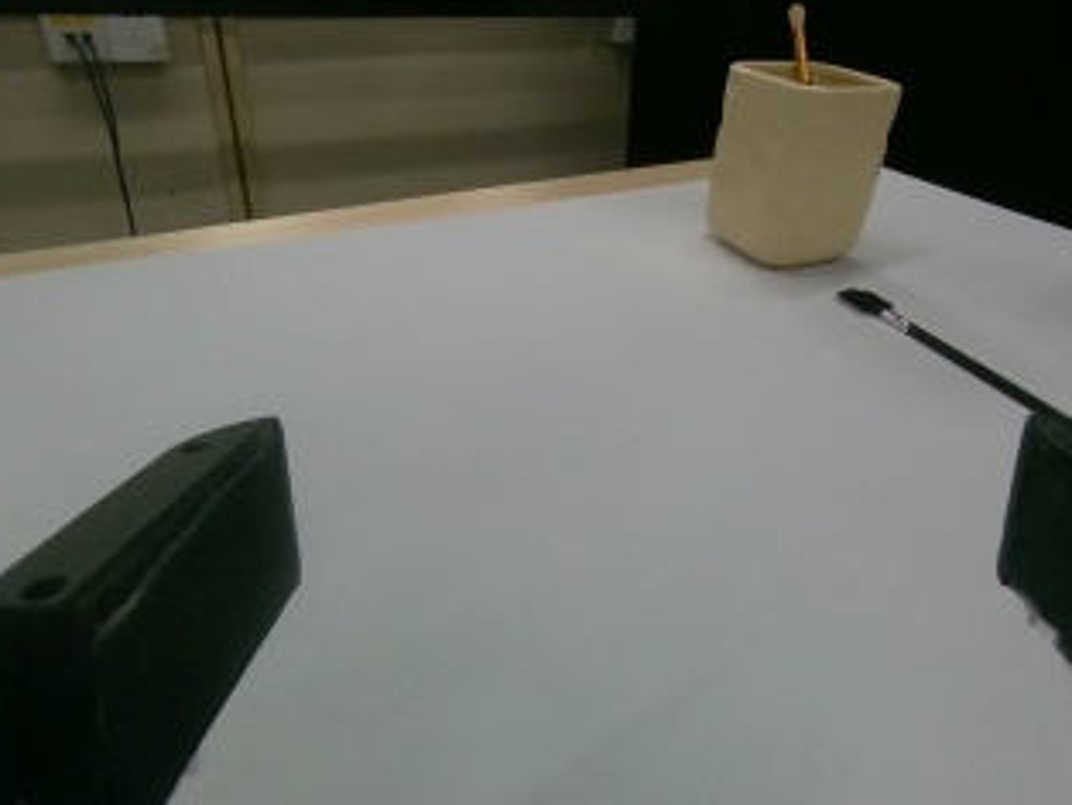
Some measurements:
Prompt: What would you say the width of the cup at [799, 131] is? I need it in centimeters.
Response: 9.6cm.

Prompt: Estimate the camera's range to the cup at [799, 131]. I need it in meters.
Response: 0.422m.

